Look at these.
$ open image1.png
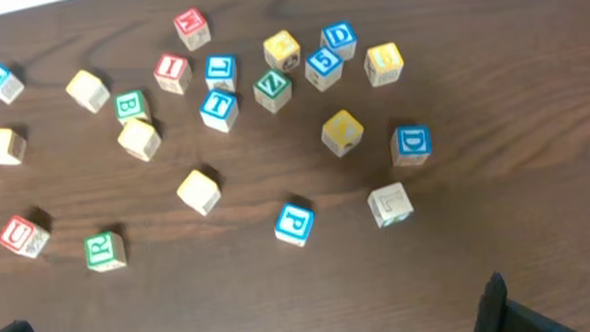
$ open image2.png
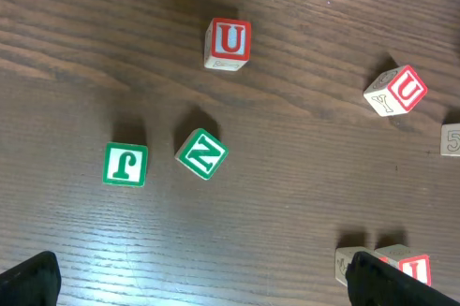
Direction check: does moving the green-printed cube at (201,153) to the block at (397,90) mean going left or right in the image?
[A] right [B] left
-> [A] right
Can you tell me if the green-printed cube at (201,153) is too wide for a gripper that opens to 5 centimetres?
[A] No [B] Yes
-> [A] No
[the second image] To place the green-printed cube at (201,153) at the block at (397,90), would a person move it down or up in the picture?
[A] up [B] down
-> [A] up
